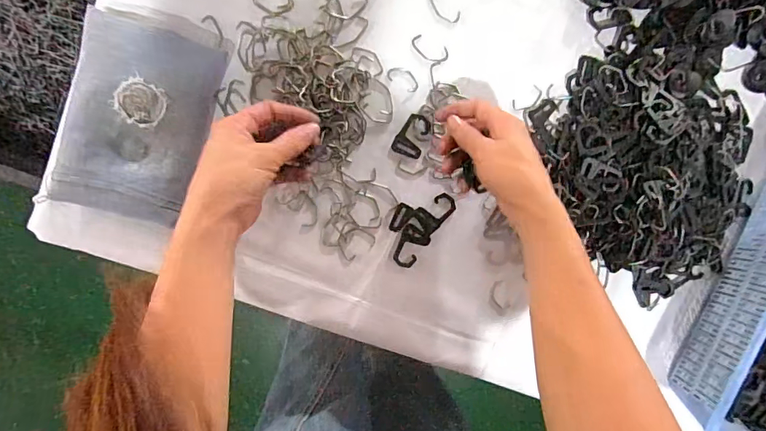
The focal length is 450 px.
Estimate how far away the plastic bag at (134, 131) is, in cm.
38.8
